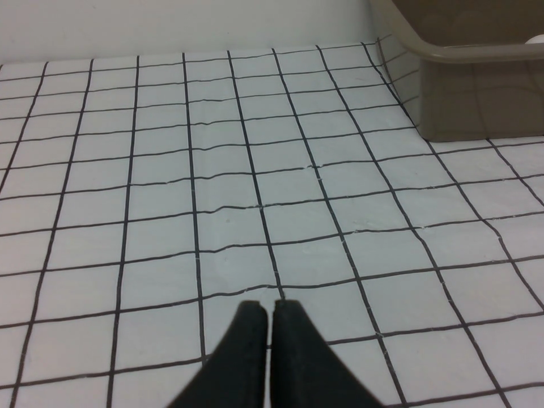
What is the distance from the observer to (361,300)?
30.3cm

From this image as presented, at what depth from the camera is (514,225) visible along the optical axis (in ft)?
1.154

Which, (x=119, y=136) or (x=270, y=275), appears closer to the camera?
(x=270, y=275)

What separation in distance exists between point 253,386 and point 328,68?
49.3cm

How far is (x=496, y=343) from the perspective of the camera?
281 millimetres

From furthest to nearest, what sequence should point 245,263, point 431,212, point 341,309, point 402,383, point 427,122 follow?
point 427,122
point 431,212
point 245,263
point 341,309
point 402,383

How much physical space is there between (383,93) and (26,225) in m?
0.334

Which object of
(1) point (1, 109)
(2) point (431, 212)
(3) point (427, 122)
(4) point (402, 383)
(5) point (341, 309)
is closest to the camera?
(4) point (402, 383)

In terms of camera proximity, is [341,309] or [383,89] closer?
[341,309]

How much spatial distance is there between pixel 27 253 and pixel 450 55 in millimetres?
309

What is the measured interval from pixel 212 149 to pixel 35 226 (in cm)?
14.9

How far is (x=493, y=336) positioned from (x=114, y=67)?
17.50 inches

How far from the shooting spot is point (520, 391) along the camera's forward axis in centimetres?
26.0

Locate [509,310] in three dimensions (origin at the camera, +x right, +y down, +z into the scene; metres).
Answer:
(0.136, 0.061, 0.298)

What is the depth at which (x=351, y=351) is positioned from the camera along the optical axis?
0.277 metres

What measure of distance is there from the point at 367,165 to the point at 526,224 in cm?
11.9

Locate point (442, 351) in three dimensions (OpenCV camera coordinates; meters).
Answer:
(0.091, 0.079, 0.278)

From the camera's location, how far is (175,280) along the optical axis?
315 millimetres

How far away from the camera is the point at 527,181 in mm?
389

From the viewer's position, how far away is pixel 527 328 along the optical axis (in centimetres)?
28.9

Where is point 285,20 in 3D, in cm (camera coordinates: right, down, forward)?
(1.4, -19.8, 55.7)

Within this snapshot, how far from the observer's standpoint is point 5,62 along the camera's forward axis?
0.556m

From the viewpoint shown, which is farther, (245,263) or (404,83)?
(404,83)
